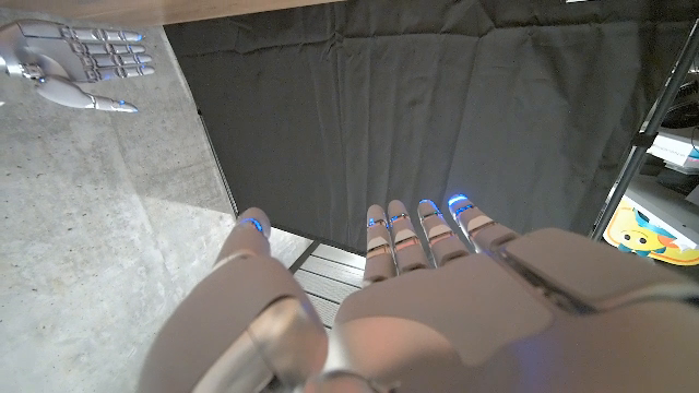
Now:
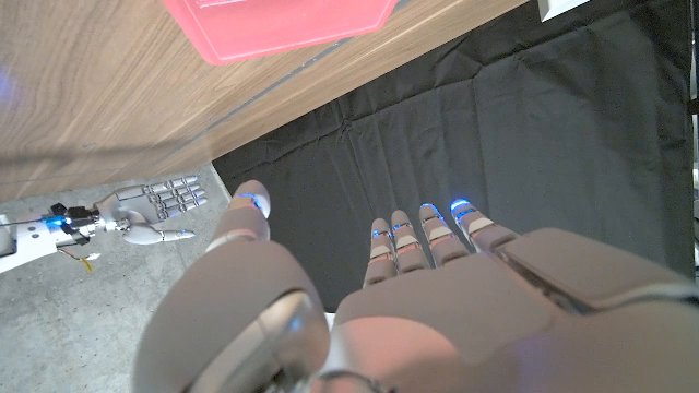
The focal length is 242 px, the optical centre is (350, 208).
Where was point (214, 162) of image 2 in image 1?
[166, 27]
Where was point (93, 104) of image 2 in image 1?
out of view
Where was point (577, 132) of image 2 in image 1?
[546, 129]
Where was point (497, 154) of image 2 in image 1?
[474, 127]
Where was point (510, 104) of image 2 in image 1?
[503, 80]
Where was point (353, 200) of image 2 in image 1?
[325, 127]
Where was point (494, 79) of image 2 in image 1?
[499, 46]
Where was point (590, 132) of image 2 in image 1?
[555, 133]
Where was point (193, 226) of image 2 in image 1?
[135, 101]
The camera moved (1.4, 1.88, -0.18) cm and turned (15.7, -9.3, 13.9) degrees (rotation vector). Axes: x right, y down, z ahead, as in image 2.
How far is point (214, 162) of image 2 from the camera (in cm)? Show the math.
In image 1: (166, 27)
Lens distortion: small, but non-square pixels can throw off triangulation
Depth by eye ≈ 120.9 cm
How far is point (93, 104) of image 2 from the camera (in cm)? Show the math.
In image 1: out of view, so can't triangulate
Depth by eye ≈ 36.0 cm
